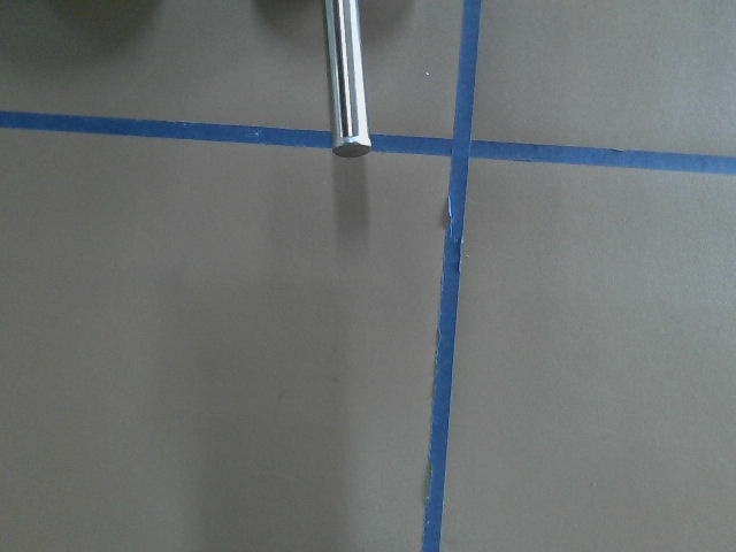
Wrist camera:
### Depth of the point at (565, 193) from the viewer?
about 30.3 cm

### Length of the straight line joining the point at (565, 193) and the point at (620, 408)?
about 12.6 cm

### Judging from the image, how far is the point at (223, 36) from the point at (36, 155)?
about 13.2 cm

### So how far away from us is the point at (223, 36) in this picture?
about 31.1 cm

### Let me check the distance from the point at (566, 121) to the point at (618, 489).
about 21.1 cm

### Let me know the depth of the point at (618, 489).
about 30.0 cm

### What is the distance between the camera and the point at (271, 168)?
about 30.9 cm

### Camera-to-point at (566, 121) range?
about 30.3 cm

